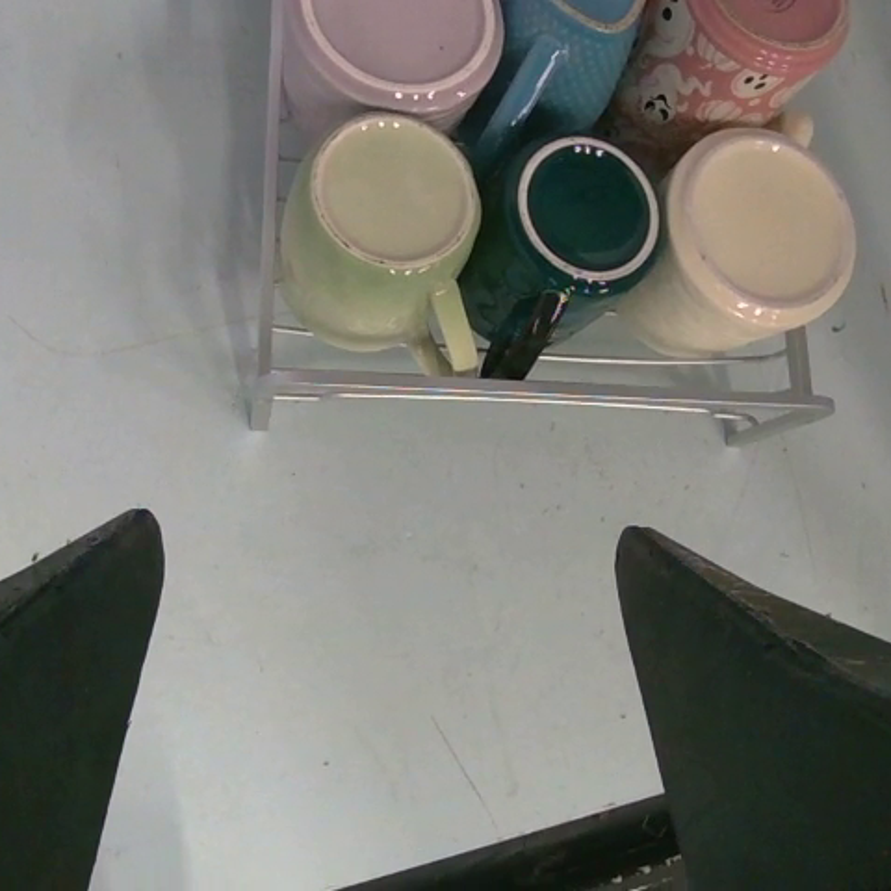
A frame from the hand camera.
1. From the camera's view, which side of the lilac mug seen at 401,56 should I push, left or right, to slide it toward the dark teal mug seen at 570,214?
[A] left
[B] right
[A] left
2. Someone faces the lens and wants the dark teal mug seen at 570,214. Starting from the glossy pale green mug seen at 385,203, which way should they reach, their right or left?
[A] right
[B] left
[B] left
